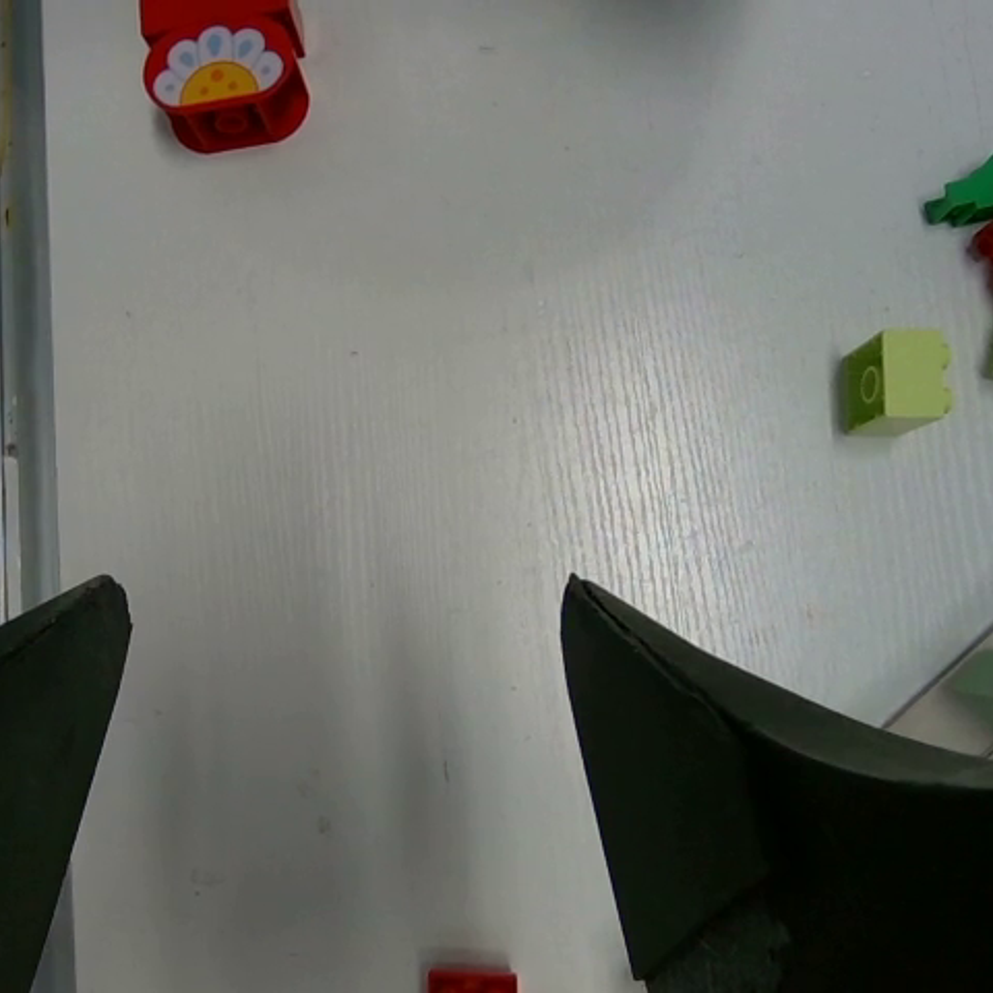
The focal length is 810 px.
The yellow-green brick at (894, 377) is how far from the camera, in cm? Return JSON. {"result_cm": 27.9}
Do we move right or left to line up with the yellow-green brick at (894, 377)? Return JSON. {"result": "right"}
